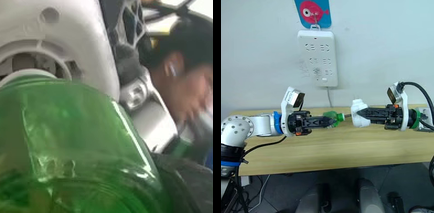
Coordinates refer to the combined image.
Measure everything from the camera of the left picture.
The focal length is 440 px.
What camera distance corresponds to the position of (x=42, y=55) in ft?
0.445

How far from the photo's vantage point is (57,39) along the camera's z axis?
0.135 m

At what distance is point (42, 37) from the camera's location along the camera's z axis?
13.3 centimetres

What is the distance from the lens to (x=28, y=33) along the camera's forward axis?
0.131 metres

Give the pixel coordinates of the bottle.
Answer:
(50, 201)

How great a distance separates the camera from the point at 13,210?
72mm

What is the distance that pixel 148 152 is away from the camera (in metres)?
0.089

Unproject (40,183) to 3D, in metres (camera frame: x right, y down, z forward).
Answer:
(-0.011, 0.012, 0.070)

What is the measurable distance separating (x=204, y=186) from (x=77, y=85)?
3.4 cm

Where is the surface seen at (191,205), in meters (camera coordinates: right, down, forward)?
(0.014, 0.017, 0.076)

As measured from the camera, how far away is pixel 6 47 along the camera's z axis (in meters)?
0.132

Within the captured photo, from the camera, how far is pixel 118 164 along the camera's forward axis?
0.075 meters
